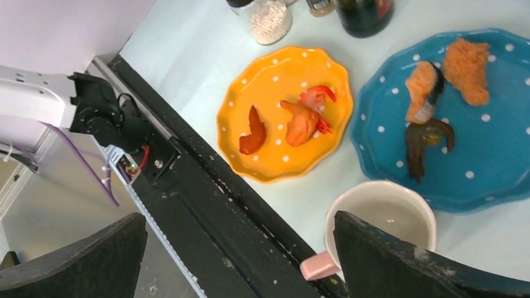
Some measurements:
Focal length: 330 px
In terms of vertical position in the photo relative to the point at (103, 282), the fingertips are further up.
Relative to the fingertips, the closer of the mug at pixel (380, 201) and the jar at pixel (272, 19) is the mug.
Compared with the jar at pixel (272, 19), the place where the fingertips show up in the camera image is lower.
